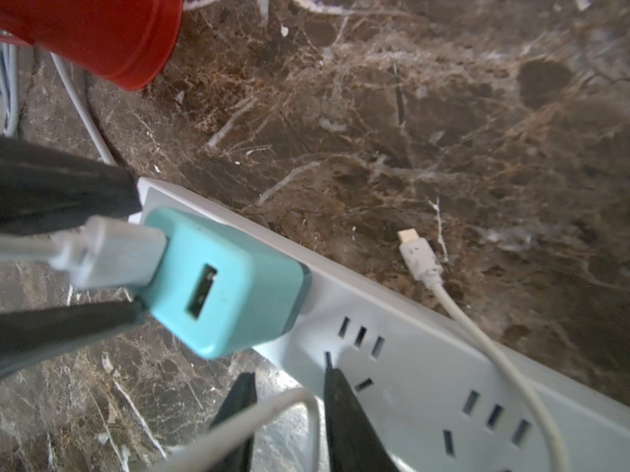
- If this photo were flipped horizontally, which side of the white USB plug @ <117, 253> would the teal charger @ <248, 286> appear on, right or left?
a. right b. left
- b
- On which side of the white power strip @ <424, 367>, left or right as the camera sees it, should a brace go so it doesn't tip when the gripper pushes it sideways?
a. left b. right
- b
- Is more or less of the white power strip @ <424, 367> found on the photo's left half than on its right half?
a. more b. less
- b
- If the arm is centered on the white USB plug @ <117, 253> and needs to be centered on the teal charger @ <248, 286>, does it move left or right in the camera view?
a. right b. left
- a
